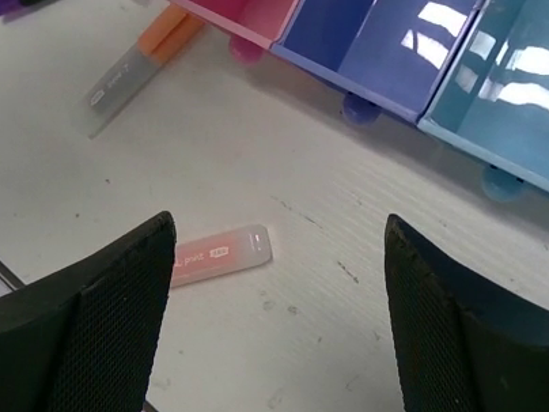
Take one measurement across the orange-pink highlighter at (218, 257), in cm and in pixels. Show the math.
Physical size: about 2.4 cm
Opposite edges: (213, 235), (223, 275)
Apparent size = sqrt((223 - 213)^2 + (275 - 235)^2) = 41 px
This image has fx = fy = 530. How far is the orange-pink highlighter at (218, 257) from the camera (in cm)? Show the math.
Distance from the camera = focal length * physical size / apparent size = 530 * 2.4 / 41 = 31.0 cm
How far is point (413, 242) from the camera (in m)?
0.122
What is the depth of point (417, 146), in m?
0.285
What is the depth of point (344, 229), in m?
0.297
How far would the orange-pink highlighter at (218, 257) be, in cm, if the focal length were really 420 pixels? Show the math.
Distance from the camera = focal length * physical size / apparent size = 420 * 2.4 / 41 = 24.6 cm
